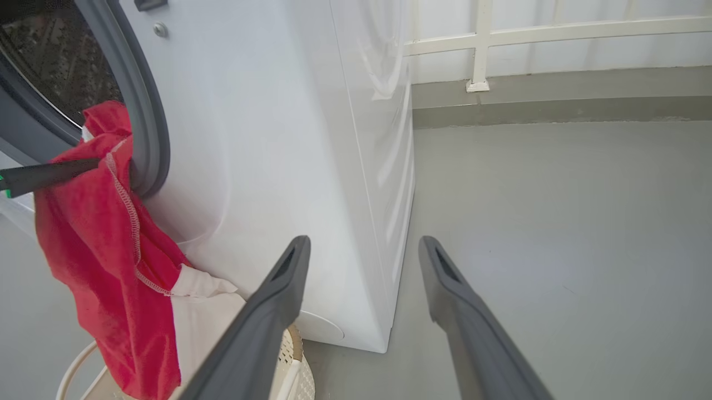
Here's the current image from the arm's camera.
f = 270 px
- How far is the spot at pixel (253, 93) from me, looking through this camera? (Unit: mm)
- 156 millimetres.
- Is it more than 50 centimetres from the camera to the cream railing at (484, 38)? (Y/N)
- Y.
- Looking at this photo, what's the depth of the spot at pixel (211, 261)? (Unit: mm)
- 315 millimetres.
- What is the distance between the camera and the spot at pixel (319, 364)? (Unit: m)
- 0.426 metres.
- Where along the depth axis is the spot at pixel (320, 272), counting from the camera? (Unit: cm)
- 27.4 centimetres.
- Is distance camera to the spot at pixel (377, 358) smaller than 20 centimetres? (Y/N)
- N.
